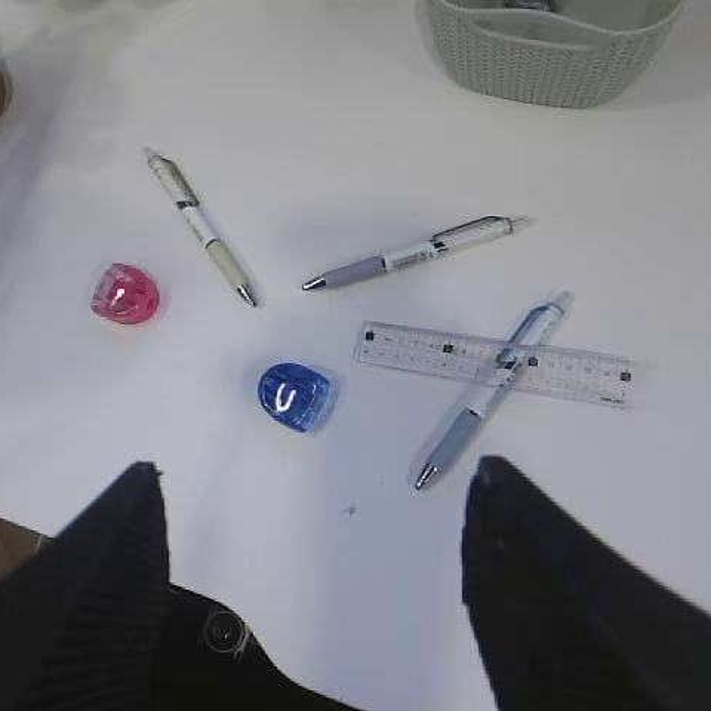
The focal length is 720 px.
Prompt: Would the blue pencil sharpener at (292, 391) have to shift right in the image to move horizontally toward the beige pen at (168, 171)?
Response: no

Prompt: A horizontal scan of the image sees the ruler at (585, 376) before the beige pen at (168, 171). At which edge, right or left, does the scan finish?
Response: left

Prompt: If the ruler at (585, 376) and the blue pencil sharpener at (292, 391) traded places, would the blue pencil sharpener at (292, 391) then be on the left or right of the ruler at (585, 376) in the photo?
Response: right

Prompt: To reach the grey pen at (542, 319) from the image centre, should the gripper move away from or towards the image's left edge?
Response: away from

